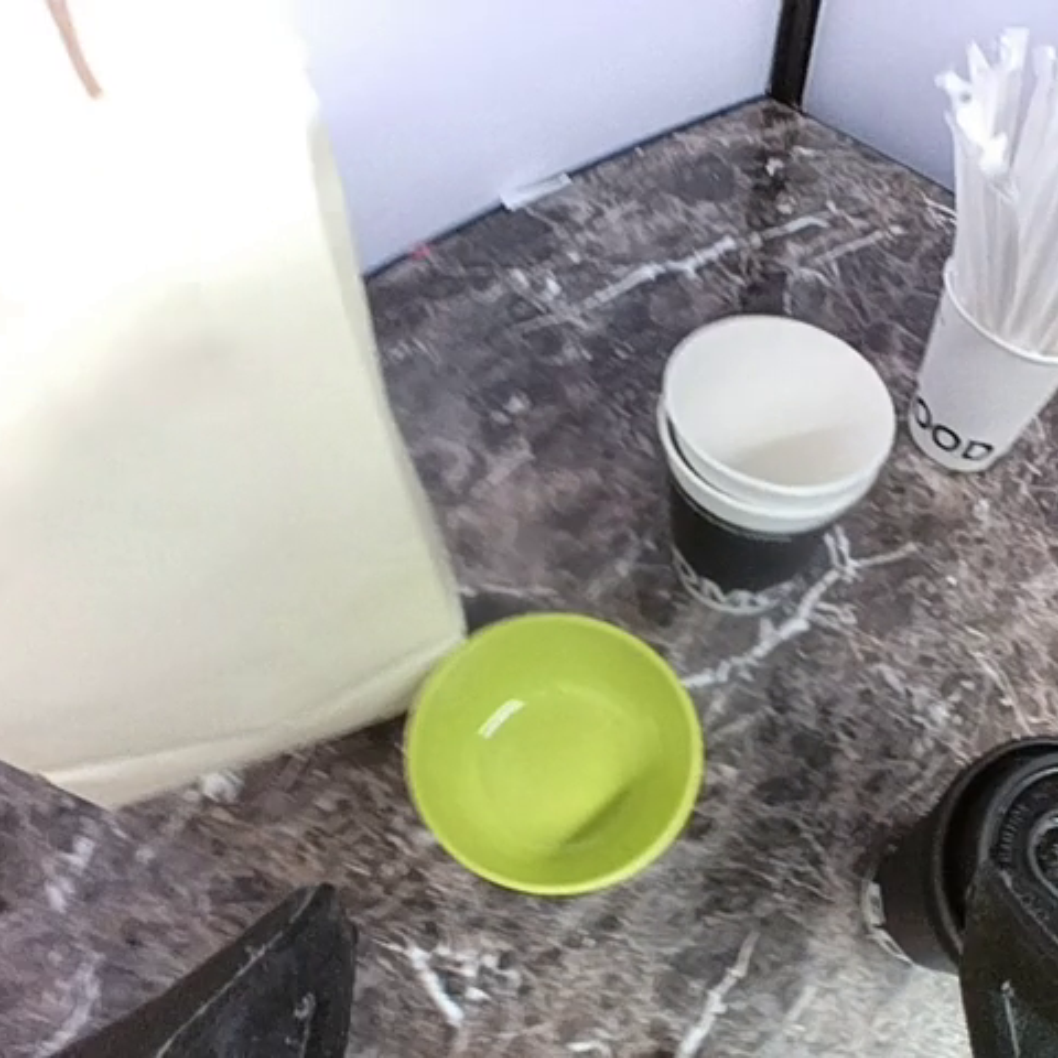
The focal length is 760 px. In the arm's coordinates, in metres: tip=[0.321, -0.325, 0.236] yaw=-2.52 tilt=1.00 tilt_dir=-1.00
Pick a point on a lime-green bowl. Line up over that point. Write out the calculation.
Lime-green bowl: at (554, 739)
Going straight down, the gripper lands at: (619, 959)
Error right in the picture ≈ -0.029 m
Error up in the picture ≈ 0.096 m
Picture right, in the arm's axes = (cos(yaw), sin(yaw)) = (cos(-2.52), sin(-2.52)) = (-0.813, -0.582)
Picture up, in the arm's axes = (-sin(yaw), cos(yaw)) = (0.582, -0.813)
Move = error right * picture right + error up * picture up = -0.029 * (-0.813, -0.582) + 0.096 * (0.582, -0.813) = (0.079, -0.061) m
Goal = tip + move = (0.321, -0.325) + (0.079, -0.061) = (0.400, -0.386) m
Distance to move = sqrt(0.079^2 + (-0.061)^2) = 0.100 m
Already lined up (within 0.02 m)? 0.100 >= 0.02, so no
